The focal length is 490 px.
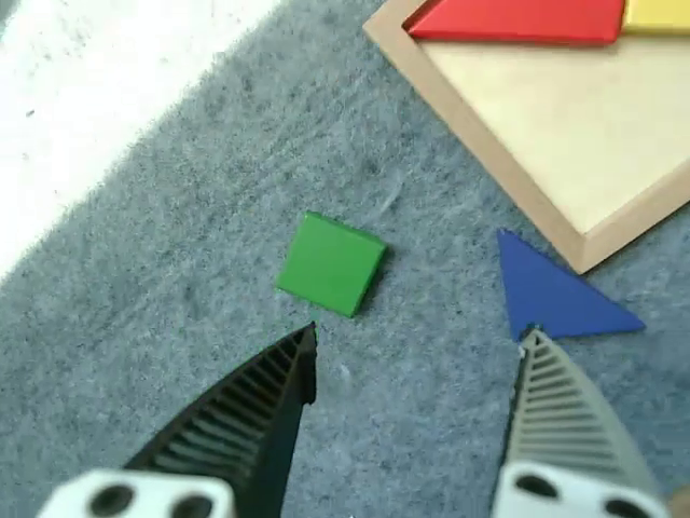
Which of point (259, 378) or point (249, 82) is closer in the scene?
point (259, 378)

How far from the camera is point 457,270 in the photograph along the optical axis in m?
0.197

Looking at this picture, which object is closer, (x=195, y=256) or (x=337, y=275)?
(x=337, y=275)

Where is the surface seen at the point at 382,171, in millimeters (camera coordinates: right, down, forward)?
(15, -35, 192)

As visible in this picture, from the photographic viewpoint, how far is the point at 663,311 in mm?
186

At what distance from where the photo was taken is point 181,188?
20.9cm

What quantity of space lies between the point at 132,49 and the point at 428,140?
125 millimetres

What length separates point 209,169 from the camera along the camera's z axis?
0.205 meters

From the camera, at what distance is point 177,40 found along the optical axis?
0.634 feet

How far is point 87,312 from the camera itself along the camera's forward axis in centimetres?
23.5

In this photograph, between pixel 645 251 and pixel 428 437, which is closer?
pixel 645 251

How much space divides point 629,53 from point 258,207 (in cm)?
14.7

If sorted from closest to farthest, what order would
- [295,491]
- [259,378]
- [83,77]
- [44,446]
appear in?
[259,378], [83,77], [295,491], [44,446]

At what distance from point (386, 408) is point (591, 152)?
0.133 meters

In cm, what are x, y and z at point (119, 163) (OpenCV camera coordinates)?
(-9.7, -4.2, 21.1)

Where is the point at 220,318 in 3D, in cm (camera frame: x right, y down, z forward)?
(-5.6, 2.7, 22.3)

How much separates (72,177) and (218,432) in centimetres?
17.5

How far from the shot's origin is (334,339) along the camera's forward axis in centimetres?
21.5

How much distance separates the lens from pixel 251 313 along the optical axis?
0.719 ft

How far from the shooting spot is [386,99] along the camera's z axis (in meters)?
0.185

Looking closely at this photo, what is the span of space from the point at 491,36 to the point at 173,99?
12.5cm

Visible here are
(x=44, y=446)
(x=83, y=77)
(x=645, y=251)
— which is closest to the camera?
(x=645, y=251)

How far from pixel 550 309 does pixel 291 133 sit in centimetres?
12.2
